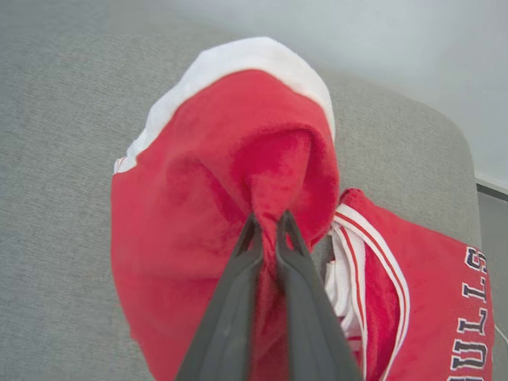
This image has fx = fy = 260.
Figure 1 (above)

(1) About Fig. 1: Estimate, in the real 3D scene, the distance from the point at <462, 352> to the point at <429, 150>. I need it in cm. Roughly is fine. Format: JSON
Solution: {"estimate_cm": 24}
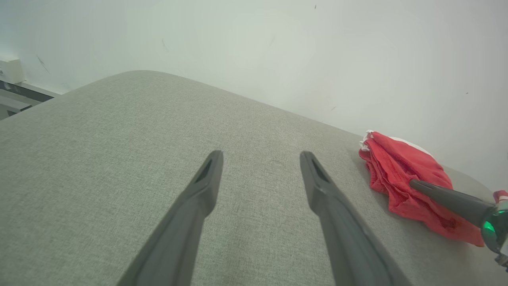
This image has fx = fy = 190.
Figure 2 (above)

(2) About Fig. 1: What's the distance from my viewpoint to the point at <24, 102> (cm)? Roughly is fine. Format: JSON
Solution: {"estimate_cm": 24}
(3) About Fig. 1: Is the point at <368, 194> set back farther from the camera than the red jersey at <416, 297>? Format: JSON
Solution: {"estimate": true}
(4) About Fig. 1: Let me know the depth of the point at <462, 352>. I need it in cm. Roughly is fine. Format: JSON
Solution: {"estimate_cm": 20}
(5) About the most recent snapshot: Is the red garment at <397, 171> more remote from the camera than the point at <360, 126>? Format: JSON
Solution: {"estimate": false}
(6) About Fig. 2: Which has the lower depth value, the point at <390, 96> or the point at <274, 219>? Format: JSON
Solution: {"estimate": "point at <274, 219>"}
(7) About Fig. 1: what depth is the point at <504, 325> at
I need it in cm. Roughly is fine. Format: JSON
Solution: {"estimate_cm": 56}
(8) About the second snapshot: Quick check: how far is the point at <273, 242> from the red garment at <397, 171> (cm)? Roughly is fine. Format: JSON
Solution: {"estimate_cm": 22}
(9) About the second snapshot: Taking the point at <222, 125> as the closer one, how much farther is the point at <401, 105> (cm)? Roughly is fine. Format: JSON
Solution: {"estimate_cm": 31}
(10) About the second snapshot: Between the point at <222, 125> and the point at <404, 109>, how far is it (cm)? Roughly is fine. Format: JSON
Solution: {"estimate_cm": 65}
